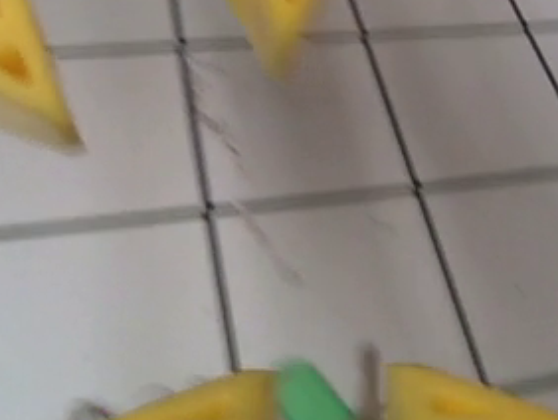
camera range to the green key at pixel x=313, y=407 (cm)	30.7
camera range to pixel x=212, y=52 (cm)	40.0
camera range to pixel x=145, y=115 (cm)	37.4
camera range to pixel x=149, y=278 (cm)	33.1
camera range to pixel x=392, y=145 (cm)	38.4
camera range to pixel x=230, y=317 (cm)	32.7
